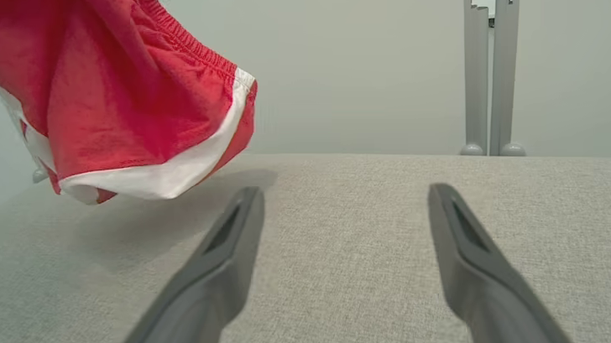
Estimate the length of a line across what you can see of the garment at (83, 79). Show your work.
Real size ≈ 14.8 cm
Opposite edges: (19, 125), (172, 16)
Size in pixels = √((172 − 19)² + (125 − 16)²) = 188 px
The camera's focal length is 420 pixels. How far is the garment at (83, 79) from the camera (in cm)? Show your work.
Depth = focal length × real size / size in pixels = 420 × 14.8 / 188 = 33.1 cm
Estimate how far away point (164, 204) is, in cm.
42.9
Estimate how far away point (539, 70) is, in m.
0.641
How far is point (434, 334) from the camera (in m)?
0.237
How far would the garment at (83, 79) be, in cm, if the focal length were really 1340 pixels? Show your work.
Depth = focal length × real size / size in pixels = 1340 × 14.8 / 188 = 105.5 cm
